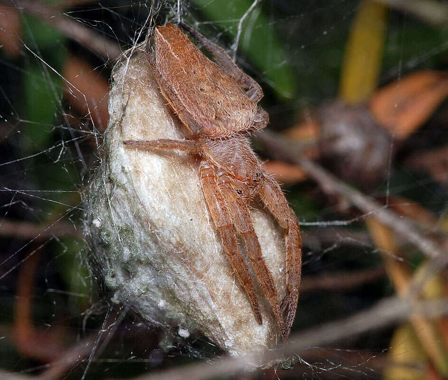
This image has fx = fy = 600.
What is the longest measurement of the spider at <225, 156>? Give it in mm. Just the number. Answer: 32
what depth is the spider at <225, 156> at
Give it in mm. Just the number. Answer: 59
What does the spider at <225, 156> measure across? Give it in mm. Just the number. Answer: 14
